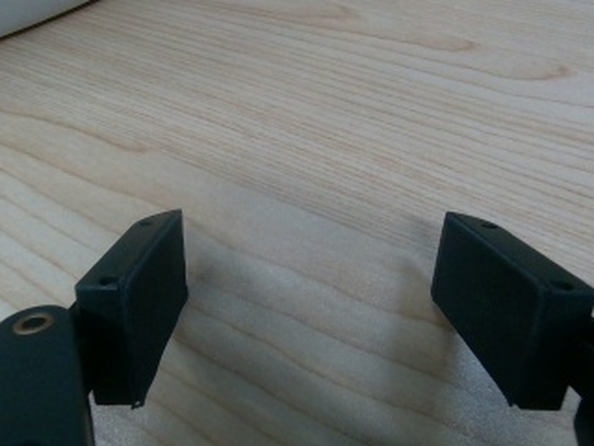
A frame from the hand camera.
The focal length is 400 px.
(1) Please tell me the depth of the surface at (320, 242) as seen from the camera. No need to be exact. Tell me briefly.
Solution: About 122 millimeters from the camera.
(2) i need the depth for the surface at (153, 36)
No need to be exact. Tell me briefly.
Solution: The surface at (153, 36) sits about 168 millimeters away.
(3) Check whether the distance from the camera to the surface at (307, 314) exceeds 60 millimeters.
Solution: Yes.
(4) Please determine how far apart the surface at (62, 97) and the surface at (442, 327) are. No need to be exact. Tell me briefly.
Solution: Close to 156 millimeters.
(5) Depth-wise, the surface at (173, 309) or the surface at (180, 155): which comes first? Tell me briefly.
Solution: The surface at (173, 309).
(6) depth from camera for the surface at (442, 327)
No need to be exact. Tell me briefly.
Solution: It's 112 millimeters away.
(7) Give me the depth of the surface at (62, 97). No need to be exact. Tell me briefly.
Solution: That's 149 millimeters.
